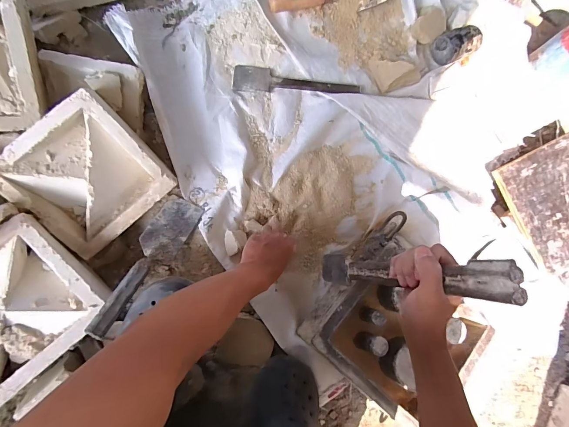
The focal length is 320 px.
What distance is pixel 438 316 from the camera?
33.6 centimetres

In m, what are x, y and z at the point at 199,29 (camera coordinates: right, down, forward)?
(-0.180, -0.387, 0.680)

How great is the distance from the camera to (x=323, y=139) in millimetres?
683

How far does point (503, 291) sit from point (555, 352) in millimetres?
587

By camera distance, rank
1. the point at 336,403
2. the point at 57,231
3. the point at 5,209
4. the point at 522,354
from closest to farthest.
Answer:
the point at 5,209 → the point at 57,231 → the point at 336,403 → the point at 522,354

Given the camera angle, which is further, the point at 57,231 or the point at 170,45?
the point at 170,45

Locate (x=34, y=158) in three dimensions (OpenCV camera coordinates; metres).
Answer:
(-0.379, -0.083, 0.489)

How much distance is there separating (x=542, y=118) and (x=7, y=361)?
3.757 ft

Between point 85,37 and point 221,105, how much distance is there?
1.020 ft

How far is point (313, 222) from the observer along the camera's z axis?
25.69 inches

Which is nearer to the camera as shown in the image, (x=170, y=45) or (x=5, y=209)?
(x=5, y=209)

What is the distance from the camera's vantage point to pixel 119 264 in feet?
1.992

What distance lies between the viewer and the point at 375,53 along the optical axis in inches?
28.55

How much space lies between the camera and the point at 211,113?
655 mm

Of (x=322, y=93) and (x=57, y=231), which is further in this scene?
(x=322, y=93)

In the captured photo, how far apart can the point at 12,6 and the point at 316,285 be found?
2.139 ft

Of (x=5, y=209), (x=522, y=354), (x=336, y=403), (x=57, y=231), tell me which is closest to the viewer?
(x=5, y=209)

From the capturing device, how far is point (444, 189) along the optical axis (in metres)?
0.699

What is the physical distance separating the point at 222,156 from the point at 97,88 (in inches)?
9.36

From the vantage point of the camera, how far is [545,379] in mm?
658

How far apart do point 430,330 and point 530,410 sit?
524 millimetres

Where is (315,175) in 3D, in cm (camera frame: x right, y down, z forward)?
(6.3, -7.8, 66.6)

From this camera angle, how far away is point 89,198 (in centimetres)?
52.6
